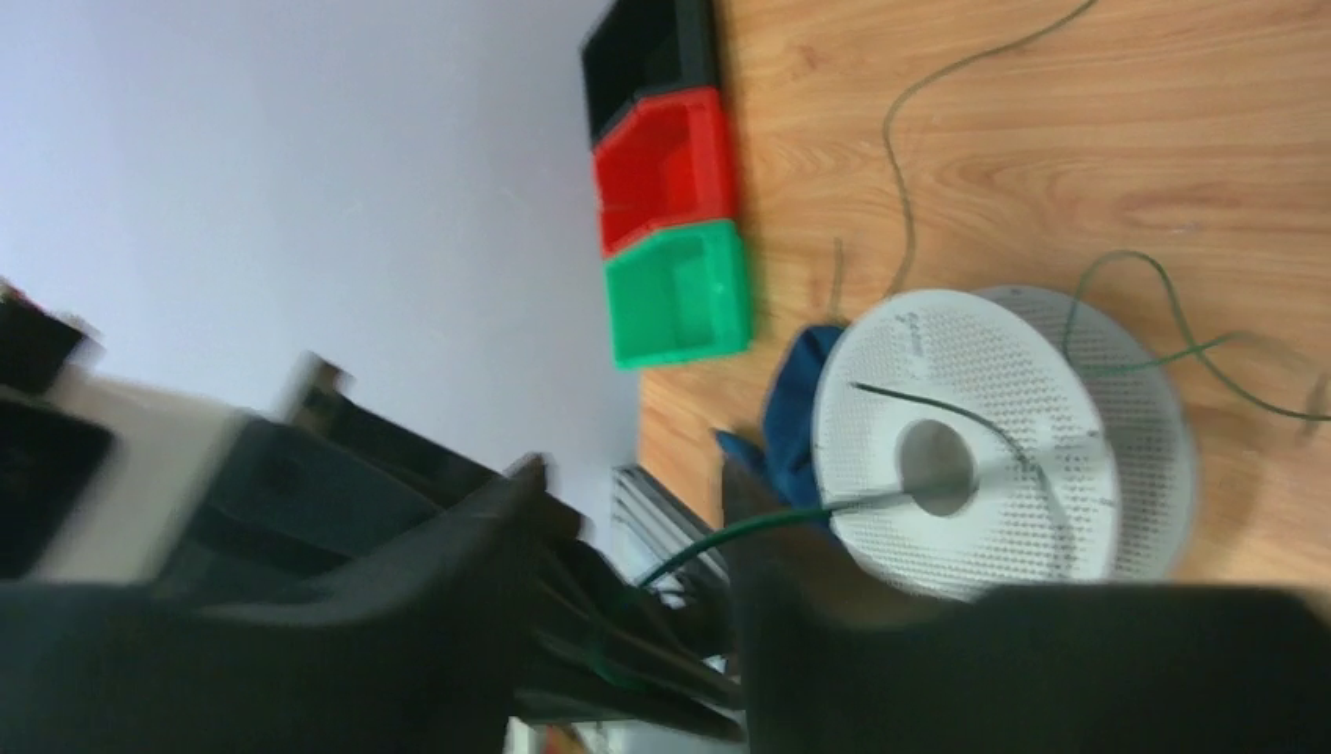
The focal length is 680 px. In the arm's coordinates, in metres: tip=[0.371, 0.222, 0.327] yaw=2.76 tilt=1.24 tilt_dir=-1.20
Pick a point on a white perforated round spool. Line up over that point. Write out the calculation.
White perforated round spool: at (940, 346)
Where the gripper would land: (1290, 387)
Gap right in the image ≈ -0.125 m
Gap up in the image ≈ 0.012 m
Image right, in the arm's axes = (cos(yaw), sin(yaw)) = (cos(2.76), sin(2.76)) = (-0.928, 0.372)
Image up, in the arm's axes = (-sin(yaw), cos(yaw)) = (-0.372, -0.928)
Move = gap right × image right + gap up × image up = -0.125 × (-0.928, 0.372) + 0.012 × (-0.372, -0.928) = (0.112, -0.058) m
Goal = tip + move = (0.371, 0.222) + (0.112, -0.058) = (0.483, 0.164) m
Length of the move = √(0.112² + (-0.058)²) = 0.126 m
Lined up already (within 0.02 m)? 0.126 ≥ 0.02, so no
